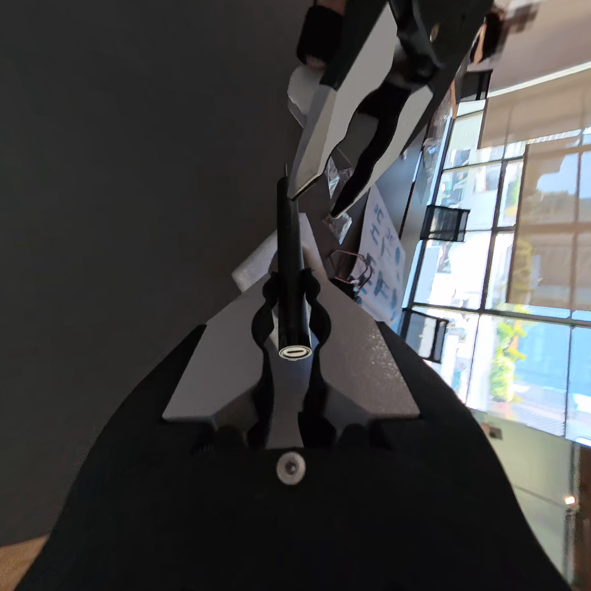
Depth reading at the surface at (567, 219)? about 304 centimeters
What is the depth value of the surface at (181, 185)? about 18 centimeters
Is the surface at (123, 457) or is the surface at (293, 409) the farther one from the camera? the surface at (293, 409)
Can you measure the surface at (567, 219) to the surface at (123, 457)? about 461 centimeters
